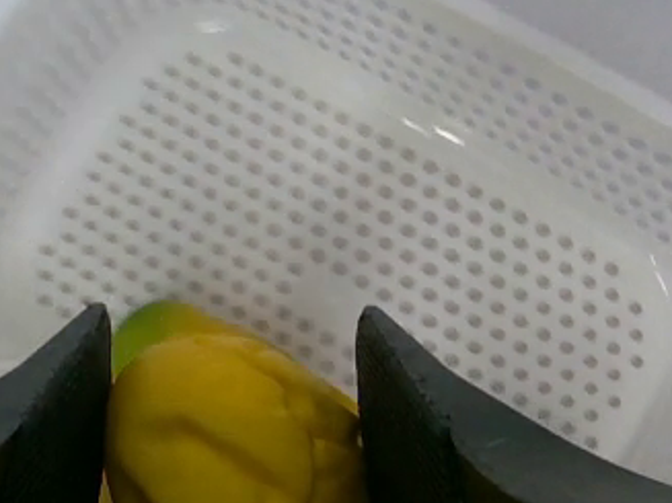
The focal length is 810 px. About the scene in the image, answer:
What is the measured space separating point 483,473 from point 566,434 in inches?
12.53

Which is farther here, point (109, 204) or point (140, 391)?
point (109, 204)

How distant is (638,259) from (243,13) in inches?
8.69

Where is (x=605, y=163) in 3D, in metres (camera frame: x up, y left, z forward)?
(0.040, -0.115, 0.358)

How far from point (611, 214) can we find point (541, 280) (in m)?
0.04

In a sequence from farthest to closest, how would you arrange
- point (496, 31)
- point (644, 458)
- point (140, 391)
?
point (644, 458) > point (496, 31) > point (140, 391)

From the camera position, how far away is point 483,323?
38.2cm

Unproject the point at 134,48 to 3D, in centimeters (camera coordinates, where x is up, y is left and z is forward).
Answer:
(10.3, 9.9, 38.4)

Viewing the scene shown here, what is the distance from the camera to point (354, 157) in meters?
0.39

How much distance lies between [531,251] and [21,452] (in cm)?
32.9

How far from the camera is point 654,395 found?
14.97 inches

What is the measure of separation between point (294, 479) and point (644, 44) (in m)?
0.36

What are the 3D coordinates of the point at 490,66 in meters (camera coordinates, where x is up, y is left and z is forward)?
(0.078, -0.063, 0.337)

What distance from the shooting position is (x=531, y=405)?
0.38 m

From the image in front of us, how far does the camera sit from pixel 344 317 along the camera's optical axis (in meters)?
0.38

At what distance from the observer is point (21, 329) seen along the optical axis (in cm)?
36.4

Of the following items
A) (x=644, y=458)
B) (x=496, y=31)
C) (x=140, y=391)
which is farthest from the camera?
(x=644, y=458)

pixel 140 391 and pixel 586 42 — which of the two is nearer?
pixel 140 391

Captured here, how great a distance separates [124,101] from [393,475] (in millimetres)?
313

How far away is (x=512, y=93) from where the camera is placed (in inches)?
13.65

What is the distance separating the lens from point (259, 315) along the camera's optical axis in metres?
0.38

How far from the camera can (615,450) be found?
37.6 cm

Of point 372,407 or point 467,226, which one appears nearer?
point 372,407
